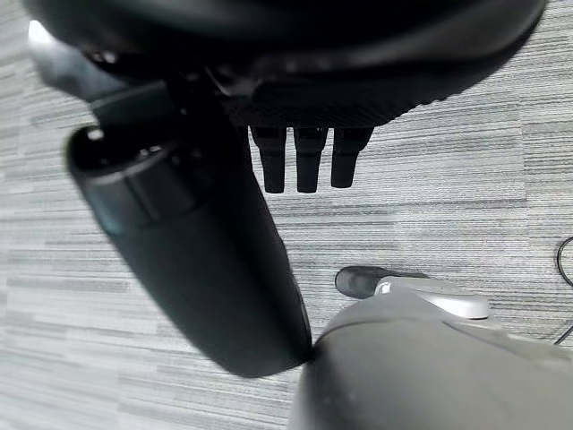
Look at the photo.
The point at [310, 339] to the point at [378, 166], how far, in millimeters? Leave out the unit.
575
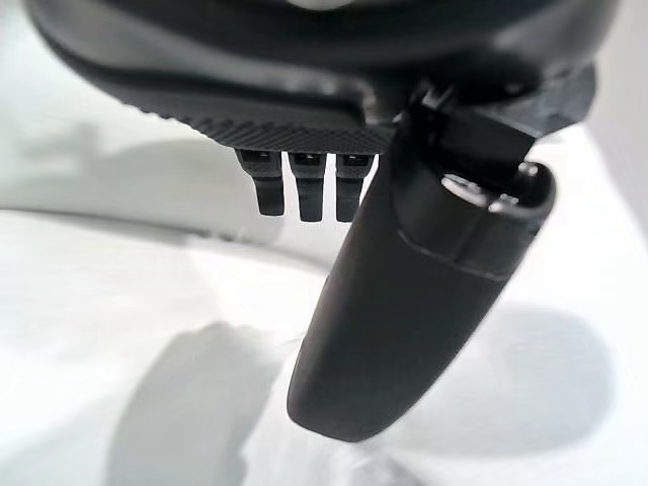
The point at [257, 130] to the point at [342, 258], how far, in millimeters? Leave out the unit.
32
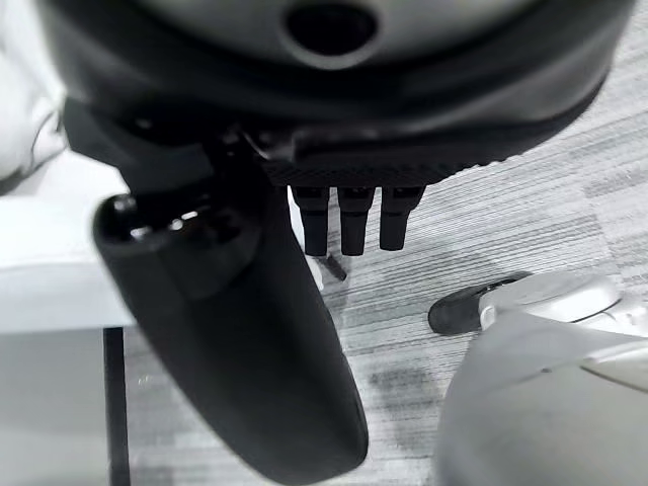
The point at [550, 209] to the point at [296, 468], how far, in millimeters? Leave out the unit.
609
